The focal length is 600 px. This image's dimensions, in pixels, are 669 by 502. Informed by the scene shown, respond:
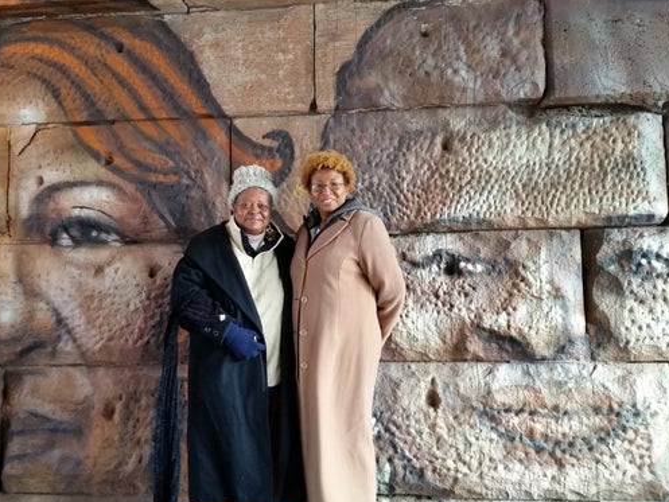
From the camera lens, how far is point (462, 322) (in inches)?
119

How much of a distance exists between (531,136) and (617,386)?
1281 millimetres

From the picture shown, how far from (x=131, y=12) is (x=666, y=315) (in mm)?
3184

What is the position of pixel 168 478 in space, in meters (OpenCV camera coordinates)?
(-0.68, 0.93, 2.44)

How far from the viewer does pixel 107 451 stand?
10.0ft

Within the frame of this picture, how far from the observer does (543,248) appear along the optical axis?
9.96 feet

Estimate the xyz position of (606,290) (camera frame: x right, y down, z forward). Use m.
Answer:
(1.31, 0.19, 3.02)

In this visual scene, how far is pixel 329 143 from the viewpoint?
3157 millimetres

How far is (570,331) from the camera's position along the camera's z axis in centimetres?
299

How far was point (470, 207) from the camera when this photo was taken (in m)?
3.07

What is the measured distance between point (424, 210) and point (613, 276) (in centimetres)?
95

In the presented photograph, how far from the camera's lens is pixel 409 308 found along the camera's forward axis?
3.03 metres

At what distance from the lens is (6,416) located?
3.12 m

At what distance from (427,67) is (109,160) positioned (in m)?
1.76

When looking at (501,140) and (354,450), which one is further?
(501,140)

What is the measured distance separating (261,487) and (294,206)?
1.43 m

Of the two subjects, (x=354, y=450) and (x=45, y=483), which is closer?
(x=354, y=450)

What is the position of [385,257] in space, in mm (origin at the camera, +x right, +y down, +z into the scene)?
(190, 25, 2285)

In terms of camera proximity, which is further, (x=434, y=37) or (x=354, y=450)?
(x=434, y=37)

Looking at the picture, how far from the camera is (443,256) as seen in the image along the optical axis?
3071 millimetres

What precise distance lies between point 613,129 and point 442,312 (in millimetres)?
1253
